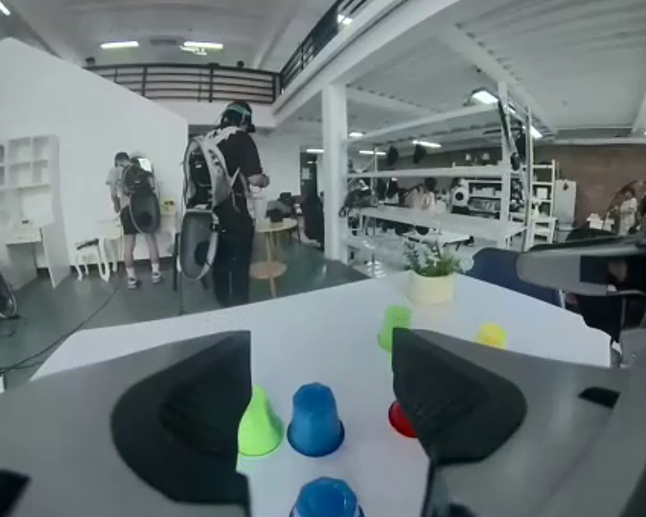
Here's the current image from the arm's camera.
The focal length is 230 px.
The range from the camera to the surface at (x=477, y=35) is 1.44 metres.
For the surface at (x=153, y=223) versus the surface at (x=185, y=160), the deeper object is the surface at (x=153, y=223).
From the camera's viewpoint, the farther of the surface at (x=236, y=134) and the surface at (x=121, y=131) is the surface at (x=121, y=131).
Seen from the camera, the surface at (x=419, y=284) lies at a depth of 0.60 metres.
Measured in 3D, the distance from the surface at (x=419, y=284) to the surface at (x=474, y=58) is 2.89 metres.
